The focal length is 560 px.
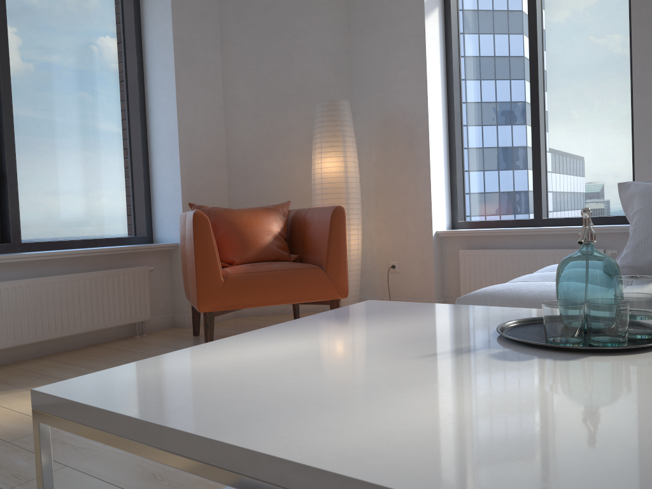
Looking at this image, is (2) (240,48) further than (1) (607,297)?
Yes

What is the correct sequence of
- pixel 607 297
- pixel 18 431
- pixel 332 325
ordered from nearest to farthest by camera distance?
pixel 607 297, pixel 332 325, pixel 18 431

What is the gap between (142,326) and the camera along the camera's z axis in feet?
12.4

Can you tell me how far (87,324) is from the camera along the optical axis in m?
3.40

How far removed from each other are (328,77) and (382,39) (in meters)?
0.50

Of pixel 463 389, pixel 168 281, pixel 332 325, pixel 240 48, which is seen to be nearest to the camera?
pixel 463 389

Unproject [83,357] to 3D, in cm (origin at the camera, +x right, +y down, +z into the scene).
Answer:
(-137, 64, 318)

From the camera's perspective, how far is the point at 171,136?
3.97 meters

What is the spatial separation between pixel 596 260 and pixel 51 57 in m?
3.65

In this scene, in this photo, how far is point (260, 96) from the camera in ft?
14.2

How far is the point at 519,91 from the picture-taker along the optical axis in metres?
4.13

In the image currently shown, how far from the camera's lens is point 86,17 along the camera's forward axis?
3.88m

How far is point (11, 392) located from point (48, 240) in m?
1.36

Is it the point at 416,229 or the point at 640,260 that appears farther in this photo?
the point at 416,229

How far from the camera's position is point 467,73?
171 inches

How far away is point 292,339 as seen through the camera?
126 cm

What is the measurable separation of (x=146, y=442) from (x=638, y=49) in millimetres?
3521

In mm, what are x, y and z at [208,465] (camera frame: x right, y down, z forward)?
(-145, 273, 696)

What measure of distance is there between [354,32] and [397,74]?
52cm

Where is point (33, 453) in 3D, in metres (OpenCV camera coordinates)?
(-0.94, 0.67, 1.82)

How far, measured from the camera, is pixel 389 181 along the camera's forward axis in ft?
14.0

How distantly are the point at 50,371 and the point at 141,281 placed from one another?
0.94 m
